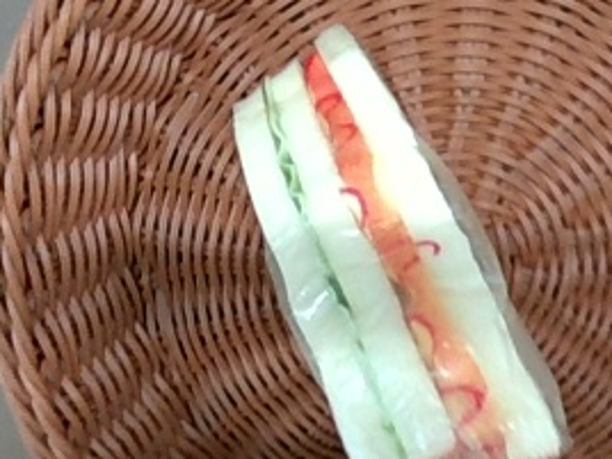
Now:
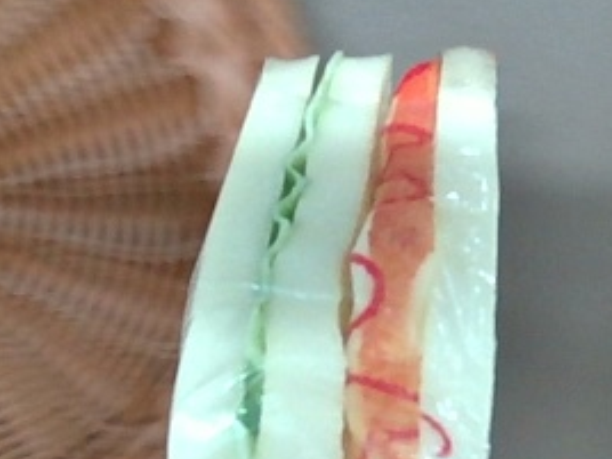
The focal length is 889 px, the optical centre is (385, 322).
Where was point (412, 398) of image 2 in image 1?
moved
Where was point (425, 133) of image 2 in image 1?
moved
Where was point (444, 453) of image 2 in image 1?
moved
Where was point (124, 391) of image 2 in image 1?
out of view
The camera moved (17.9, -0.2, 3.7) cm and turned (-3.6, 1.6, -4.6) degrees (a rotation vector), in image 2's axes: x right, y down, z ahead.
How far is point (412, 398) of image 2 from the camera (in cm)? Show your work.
In image 1: it moved, so can't triangulate
Depth ≈ 12.0 cm
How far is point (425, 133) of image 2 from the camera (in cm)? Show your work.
In image 1: it moved, so can't triangulate
Depth ≈ 14.3 cm
